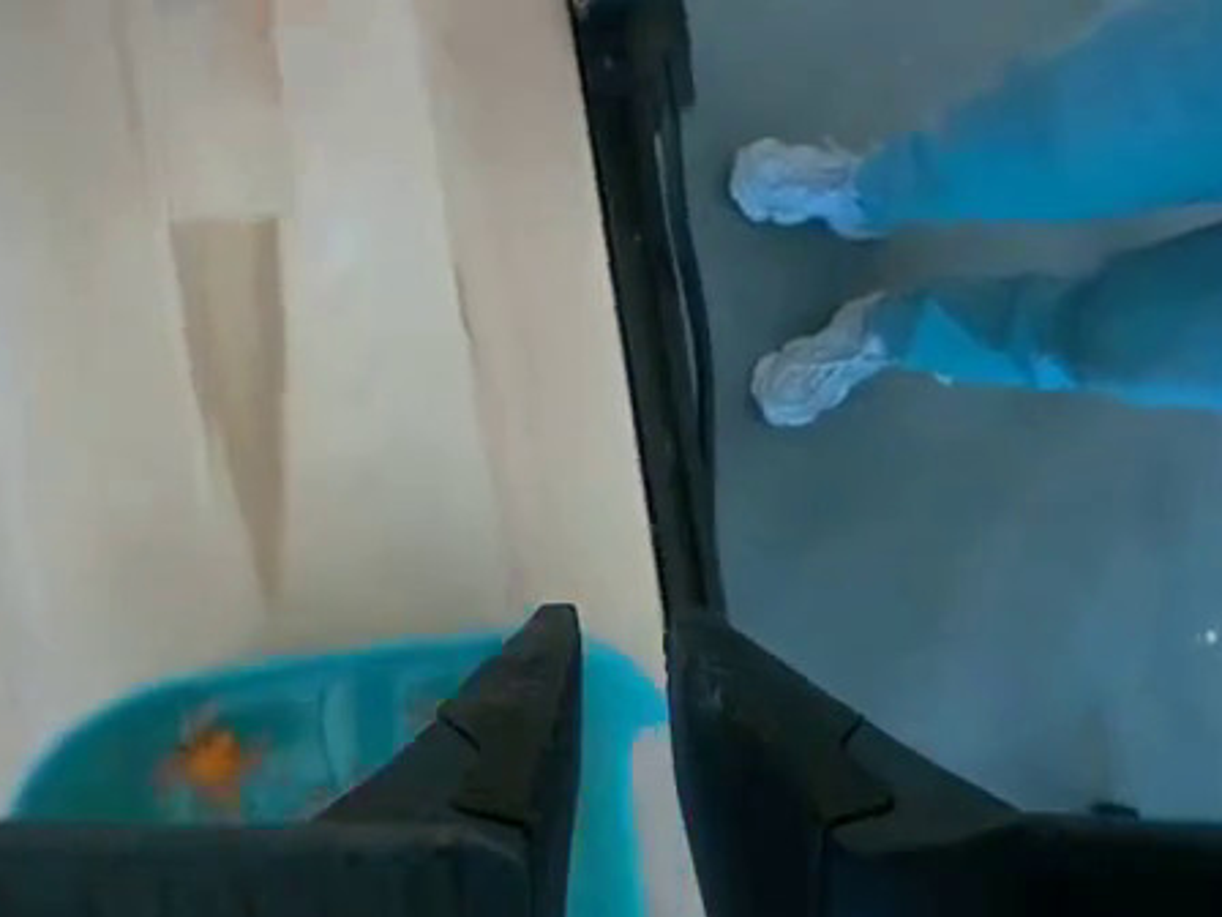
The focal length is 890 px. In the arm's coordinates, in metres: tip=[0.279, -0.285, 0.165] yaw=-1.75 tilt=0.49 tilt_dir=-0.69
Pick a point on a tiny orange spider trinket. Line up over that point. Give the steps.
Tiny orange spider trinket: at (208, 765)
Going straight down, the gripper lands at: (449, 599)
Gap right in the picture ≈ -0.071 m
Gap up in the picture ≈ -0.046 m
Picture right, in the arm's axes = (cos(yaw), sin(yaw)) = (cos(-1.75), sin(-1.75)) = (-0.178, -0.984)
Picture up, in the arm's axes = (-sin(yaw), cos(yaw)) = (0.984, -0.178)
Move = gap right * picture right + gap up * picture up = -0.071 * (-0.178, -0.984) + (-0.046) * (0.984, -0.178) = (-0.033, 0.078) m
Target = tip + move = (0.279, -0.285) + (-0.033, 0.078) = (0.246, -0.207) m
Distance to move = sqrt((-0.033)^2 + 0.078^2) = 0.085 m
Lined up already (within 0.02 m)? 0.085 >= 0.02, so no
